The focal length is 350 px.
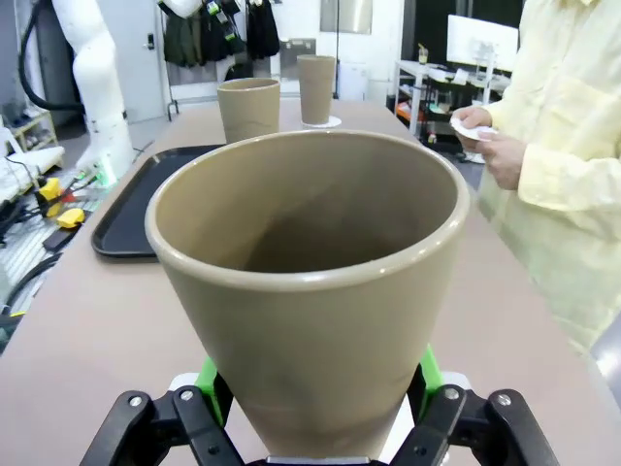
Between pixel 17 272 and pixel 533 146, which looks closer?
pixel 533 146

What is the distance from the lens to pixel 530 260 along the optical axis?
0.53 metres

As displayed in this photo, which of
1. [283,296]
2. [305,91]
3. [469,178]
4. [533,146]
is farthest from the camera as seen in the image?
[469,178]

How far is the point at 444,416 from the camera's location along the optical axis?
0.272 ft

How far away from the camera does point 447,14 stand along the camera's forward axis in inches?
138.61

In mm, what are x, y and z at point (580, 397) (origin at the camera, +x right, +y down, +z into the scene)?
(244, 138, 230)

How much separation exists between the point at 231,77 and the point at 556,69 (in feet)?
12.74

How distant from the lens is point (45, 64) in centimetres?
356.7

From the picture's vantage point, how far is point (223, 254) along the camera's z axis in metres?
0.12

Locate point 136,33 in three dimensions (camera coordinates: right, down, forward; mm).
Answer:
(-2076, -2504, 3258)

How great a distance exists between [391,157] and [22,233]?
3.181 ft

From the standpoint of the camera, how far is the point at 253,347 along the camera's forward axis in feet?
0.24

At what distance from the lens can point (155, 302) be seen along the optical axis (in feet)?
1.11

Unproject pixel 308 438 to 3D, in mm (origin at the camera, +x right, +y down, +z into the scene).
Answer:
(-1, 63, 103)

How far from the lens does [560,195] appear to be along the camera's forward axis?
0.41 m

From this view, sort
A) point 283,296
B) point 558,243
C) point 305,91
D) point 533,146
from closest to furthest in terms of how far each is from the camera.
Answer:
point 283,296
point 533,146
point 558,243
point 305,91

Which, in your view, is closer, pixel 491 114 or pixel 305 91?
pixel 491 114

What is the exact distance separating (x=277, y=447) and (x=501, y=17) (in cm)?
515.9

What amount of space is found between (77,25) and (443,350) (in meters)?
0.97

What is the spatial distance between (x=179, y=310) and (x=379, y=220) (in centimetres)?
26.8

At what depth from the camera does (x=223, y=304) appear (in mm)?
66

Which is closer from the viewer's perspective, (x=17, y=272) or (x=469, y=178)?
(x=17, y=272)

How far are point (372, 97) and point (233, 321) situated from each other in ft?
14.87
